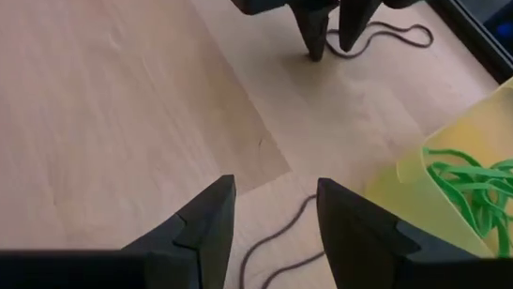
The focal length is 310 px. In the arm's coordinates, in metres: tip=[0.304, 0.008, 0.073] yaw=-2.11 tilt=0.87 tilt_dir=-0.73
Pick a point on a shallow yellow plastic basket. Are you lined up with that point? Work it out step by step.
Shallow yellow plastic basket: at (499, 132)
Going straight down, the gripper lands at: (235, 233)
Gap right in the image ≈ 0.263 m
Gap up in the image ≈ 0.111 m
Image right, in the arm's axes = (cos(yaw), sin(yaw)) = (cos(-2.11), sin(-2.11)) = (-0.513, -0.858)
Image up, in the arm's axes = (-sin(yaw), cos(yaw)) = (0.858, -0.513)
Move = gap right × image right + gap up × image up = 0.263 × (-0.513, -0.858) + 0.111 × (0.858, -0.513) = (-0.040, -0.283) m
Target = tip + move = (0.304, 0.008) + (-0.040, -0.283) = (0.264, -0.275) m
Length of the move = √((-0.040)² + (-0.283)²) = 0.286 m
Lined up (within 0.02 m)? 0.286 ≥ 0.02, so no
